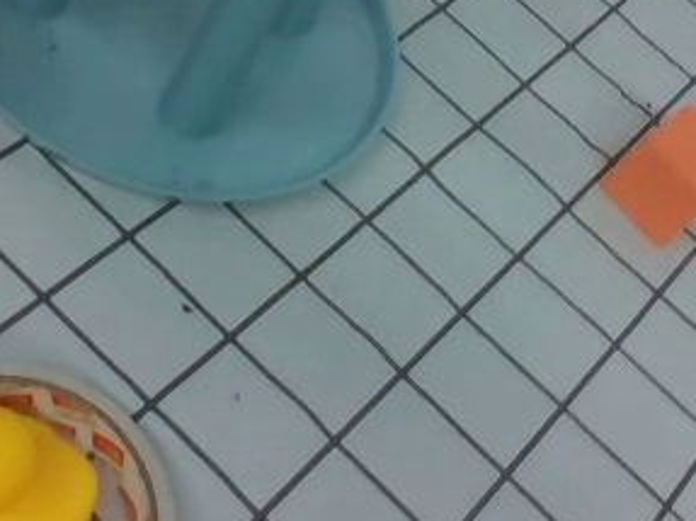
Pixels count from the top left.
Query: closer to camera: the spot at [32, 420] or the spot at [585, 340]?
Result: the spot at [32, 420]
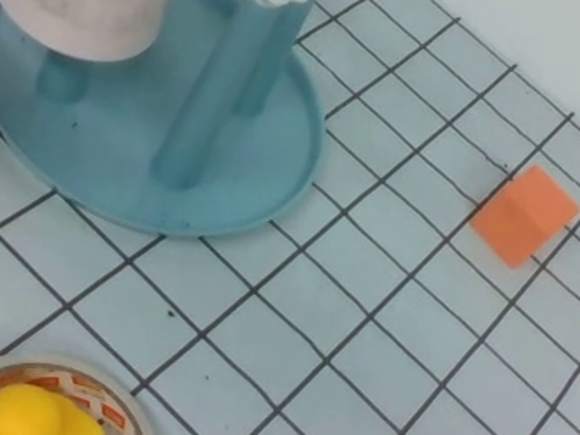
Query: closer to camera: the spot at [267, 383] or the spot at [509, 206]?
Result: the spot at [267, 383]
